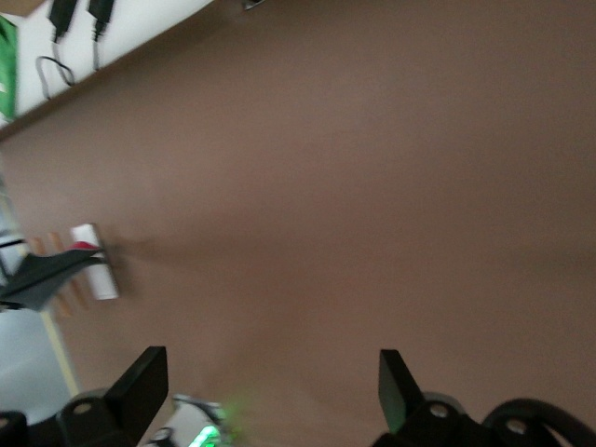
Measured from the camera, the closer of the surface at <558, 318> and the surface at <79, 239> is the surface at <558, 318>.
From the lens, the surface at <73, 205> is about 1.103 m away.
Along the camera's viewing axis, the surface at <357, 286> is 0.692 m out.
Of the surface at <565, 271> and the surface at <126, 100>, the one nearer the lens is the surface at <565, 271>.
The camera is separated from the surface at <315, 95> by 0.635 m.
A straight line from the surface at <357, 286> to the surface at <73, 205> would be 0.926 m long.
